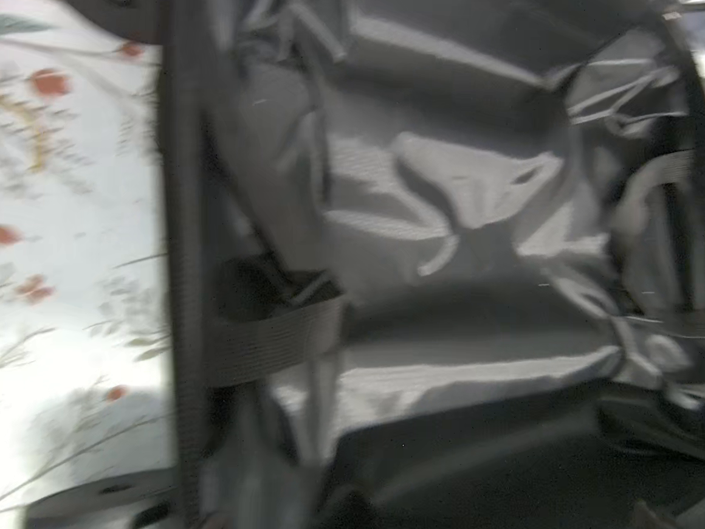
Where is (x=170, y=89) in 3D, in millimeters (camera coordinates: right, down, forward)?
(-50, -46, 133)

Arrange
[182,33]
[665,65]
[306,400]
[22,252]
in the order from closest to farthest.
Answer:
[182,33], [306,400], [22,252], [665,65]

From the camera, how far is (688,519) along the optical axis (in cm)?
17.8

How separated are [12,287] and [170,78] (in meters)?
0.142

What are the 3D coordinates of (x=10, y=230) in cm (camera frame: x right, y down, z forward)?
(-15.1, -1.3, 22.2)

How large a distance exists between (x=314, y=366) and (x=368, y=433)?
0.050m

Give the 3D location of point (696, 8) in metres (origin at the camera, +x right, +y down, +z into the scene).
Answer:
(0.264, -0.186, 0.284)

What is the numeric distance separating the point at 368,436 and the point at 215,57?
0.177 m

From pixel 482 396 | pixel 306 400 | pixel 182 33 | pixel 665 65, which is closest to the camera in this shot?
pixel 182 33

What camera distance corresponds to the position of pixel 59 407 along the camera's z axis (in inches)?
8.28

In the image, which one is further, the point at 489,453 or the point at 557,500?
the point at 489,453

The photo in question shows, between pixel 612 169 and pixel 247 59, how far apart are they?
281 millimetres

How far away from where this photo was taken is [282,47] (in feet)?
0.756

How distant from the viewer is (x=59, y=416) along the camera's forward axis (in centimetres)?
20.9

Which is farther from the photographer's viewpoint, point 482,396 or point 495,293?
point 495,293

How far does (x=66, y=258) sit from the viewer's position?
0.226m

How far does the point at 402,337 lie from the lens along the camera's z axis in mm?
237

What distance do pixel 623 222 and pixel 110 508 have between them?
0.340 metres

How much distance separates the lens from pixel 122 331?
0.225 meters

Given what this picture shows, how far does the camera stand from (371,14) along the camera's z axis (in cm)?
27.3

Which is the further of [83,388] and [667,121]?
[667,121]

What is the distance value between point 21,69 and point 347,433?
9.06 inches

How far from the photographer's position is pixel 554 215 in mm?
296
